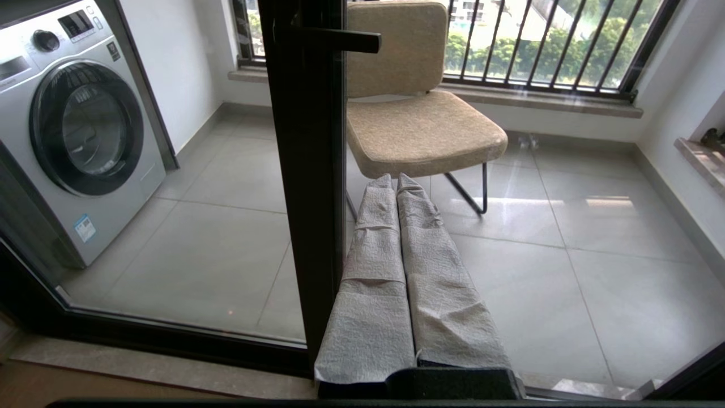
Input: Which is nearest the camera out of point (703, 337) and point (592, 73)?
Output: point (703, 337)
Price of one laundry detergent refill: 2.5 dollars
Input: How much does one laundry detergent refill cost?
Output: 2.5 dollars
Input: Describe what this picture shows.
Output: Two cloth-covered gripper fingers point through a black-framed glass doorway into a grey-tiled space with a beige chair, a front-loading machine and a window with dark bars.
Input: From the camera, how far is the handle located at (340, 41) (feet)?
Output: 1.2
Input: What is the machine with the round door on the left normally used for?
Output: Washing clothes
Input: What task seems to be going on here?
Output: The gripper seems to be moving through a glass doorway, but it isn't holding anything, so the exact task isn't clear.
